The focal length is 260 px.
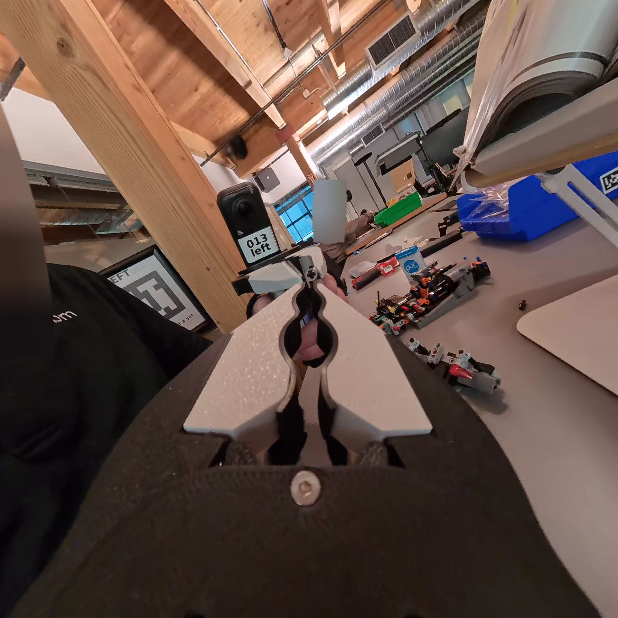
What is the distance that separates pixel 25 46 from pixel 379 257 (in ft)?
4.007

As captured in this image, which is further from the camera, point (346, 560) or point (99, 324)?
point (99, 324)

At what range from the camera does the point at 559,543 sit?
0.132m

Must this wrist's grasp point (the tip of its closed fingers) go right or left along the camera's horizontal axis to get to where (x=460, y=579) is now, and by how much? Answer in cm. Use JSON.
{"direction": "right", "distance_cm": 2.2}

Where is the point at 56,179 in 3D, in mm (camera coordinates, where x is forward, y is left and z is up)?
(1989, 1935, 996)

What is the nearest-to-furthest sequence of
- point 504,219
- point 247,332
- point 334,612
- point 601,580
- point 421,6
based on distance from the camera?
point 334,612, point 247,332, point 601,580, point 504,219, point 421,6

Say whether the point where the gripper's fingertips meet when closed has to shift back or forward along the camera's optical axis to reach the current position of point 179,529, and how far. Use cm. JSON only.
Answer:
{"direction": "back", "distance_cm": 10.9}

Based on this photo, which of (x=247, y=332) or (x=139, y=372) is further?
(x=139, y=372)

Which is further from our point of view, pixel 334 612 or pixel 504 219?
pixel 504 219

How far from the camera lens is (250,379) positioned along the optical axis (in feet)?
0.250

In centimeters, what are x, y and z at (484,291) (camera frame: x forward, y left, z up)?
(38.4, -26.0, 2.5)

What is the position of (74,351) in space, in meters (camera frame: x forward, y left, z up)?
(0.264, 0.239, -0.043)

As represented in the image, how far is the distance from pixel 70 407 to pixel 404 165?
2398 mm

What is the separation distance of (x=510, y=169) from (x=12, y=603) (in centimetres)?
44.5

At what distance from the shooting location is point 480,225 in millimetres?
535

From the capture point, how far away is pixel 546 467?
0.162m

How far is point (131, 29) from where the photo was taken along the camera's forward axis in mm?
2329

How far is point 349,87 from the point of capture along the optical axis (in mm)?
3942

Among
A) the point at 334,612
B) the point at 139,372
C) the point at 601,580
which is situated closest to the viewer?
the point at 334,612

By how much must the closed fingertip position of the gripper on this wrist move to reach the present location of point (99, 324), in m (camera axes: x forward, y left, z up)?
(0.160, 0.253, -0.034)

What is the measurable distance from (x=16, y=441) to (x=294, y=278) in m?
0.243

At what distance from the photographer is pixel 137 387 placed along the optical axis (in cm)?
29.2

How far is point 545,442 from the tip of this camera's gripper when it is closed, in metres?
0.191

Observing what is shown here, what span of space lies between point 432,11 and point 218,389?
18.241 ft

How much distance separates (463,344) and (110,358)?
40.5 centimetres

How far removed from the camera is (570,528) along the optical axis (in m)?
0.134

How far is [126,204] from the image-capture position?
2.729 metres
